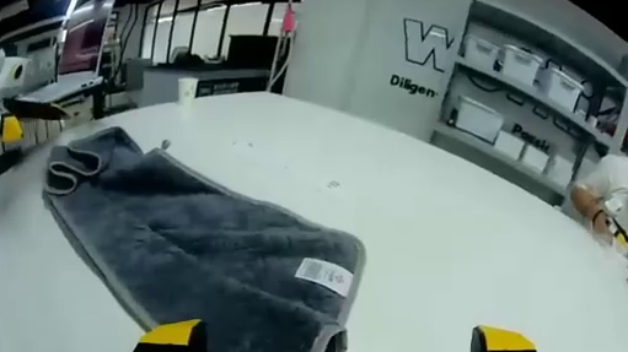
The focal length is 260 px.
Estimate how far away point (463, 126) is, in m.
1.843
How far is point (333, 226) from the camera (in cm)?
32.1
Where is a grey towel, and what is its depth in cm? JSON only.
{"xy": [183, 248], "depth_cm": 21.3}
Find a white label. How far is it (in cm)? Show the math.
Location: (322, 272)
Edges: (302, 264), (350, 285)
Size in pixels = √((350 − 302)² + (285 − 264)²) = 52 px
True size ≈ 5.0 cm
Depth = focal length × true size ÷ size in pixels = 260 × 5.0 ÷ 52 = 25.0 cm
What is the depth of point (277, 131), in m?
0.594
